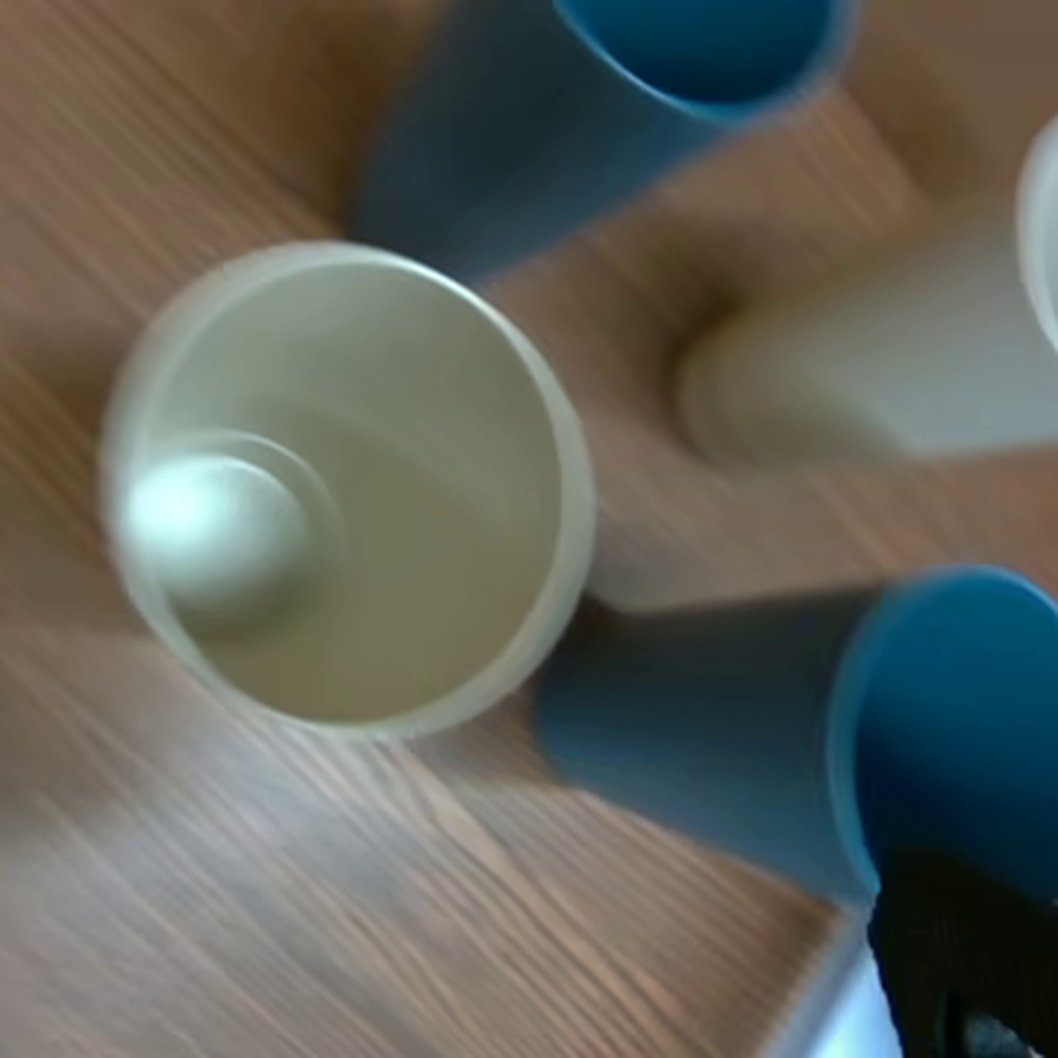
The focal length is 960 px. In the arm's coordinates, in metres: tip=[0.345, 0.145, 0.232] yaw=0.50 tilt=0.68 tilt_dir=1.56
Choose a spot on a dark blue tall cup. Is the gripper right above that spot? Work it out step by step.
Dark blue tall cup: at (833, 730)
Going straight down, the gripper lands at: (145, 713)
Offset right in the image ≈ 0.130 m
Offset up in the image ≈ 0.005 m
Image right, in the arm's axes = (cos(yaw), sin(yaw)) = (cos(0.50), sin(0.50)) = (0.878, 0.479)
Image up, in the arm's axes = (-sin(yaw), cos(yaw)) = (-0.479, 0.878)
Move = offset right × image right + offset up × image up = 0.130 × (0.878, 0.479) + 0.005 × (-0.479, 0.878) = (0.112, 0.067) m
Goal = tip + move = (0.345, 0.145) + (0.112, 0.067) = (0.457, 0.212) m
Distance to move = √(0.112² + 0.067²) = 0.131 m
Lined up (within 0.02 m)? 0.131 ≥ 0.02, so no
